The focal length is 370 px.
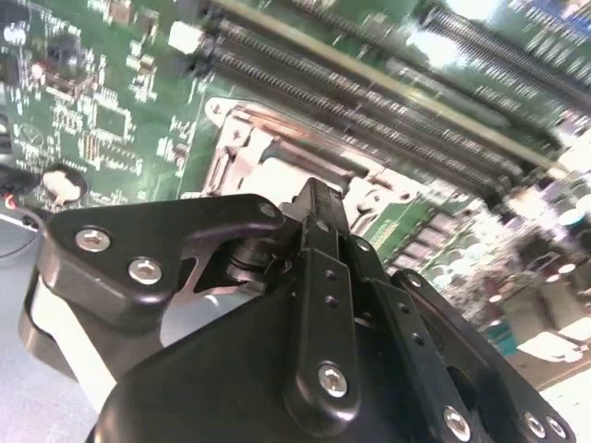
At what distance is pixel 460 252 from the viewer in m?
0.19

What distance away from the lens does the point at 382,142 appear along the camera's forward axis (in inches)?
6.20

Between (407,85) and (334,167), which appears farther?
(334,167)

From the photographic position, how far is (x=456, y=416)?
66mm

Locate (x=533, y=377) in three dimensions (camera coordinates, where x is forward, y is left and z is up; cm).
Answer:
(20.2, -13.4, -8.9)

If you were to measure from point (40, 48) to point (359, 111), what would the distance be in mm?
139

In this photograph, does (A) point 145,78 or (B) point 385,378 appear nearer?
(B) point 385,378

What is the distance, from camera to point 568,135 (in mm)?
145

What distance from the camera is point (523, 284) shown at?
0.20 metres

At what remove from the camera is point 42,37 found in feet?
0.50

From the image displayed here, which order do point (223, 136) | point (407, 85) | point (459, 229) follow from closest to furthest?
point (407, 85) < point (223, 136) < point (459, 229)

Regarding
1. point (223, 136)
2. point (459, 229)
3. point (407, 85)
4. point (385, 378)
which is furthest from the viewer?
point (459, 229)

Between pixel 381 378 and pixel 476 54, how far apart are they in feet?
0.38

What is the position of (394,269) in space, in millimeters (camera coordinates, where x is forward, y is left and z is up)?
(197, -54, -27)

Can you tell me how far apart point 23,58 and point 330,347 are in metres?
0.18

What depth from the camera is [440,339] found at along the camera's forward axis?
10.2cm

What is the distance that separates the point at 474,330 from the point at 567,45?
10.4 cm

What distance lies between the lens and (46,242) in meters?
0.07

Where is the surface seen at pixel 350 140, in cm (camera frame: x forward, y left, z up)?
(15.9, -2.4, 3.4)

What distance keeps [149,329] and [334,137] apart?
115 millimetres

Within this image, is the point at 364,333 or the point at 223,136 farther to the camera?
the point at 223,136

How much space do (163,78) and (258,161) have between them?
53mm

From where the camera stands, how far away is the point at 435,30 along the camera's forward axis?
12.5 centimetres
